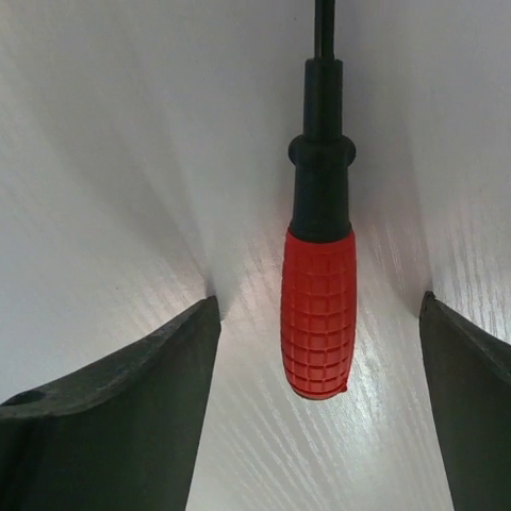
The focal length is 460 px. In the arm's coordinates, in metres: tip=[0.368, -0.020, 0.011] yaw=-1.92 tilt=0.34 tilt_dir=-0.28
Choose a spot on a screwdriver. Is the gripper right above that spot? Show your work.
Screwdriver: pixel (318, 341)
Going straight down, the gripper lands at: (317, 309)
Offset right in the picture ≈ 0.002 m
Offset up in the picture ≈ 0.007 m (as if seen from straight overhead; perspective puts the point's pixel below the landing spot)
Picture right, in the arm's axes = (cos(yaw), sin(yaw)) = (cos(-1.92), sin(-1.92)) = (-0.342, -0.940)
Picture up, in the arm's axes = (-sin(yaw), cos(yaw)) = (0.940, -0.342)
Move = offset right × picture right + offset up × picture up = 0.002 × (-0.342, -0.940) + 0.007 × (0.940, -0.342) = (0.006, -0.004) m
Target = tip + move = (0.368, -0.020) + (0.006, -0.004) = (0.374, -0.024) m
Distance to move = √(0.006² + (-0.004)²) = 0.007 m
Lined up (within 0.02 m)? 0.007 < 0.02, so yes
